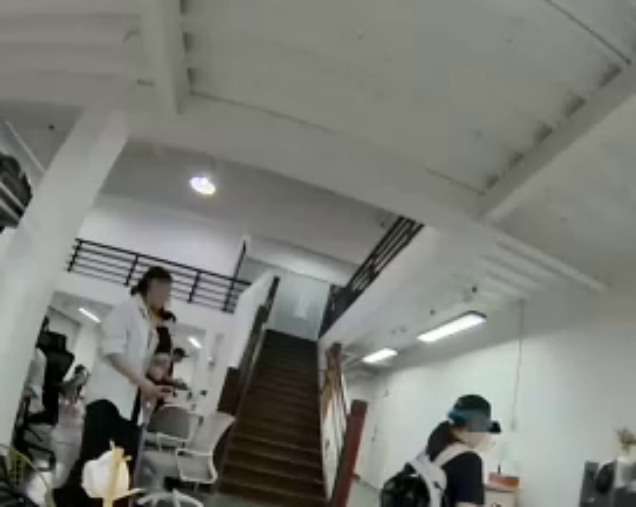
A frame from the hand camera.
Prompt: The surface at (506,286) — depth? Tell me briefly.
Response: Looks like 2.98 m.

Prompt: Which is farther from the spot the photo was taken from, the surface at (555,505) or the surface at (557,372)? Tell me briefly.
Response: The surface at (557,372), I'd say.

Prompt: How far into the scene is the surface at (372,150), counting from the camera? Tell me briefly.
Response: I'd say 2.11 m.

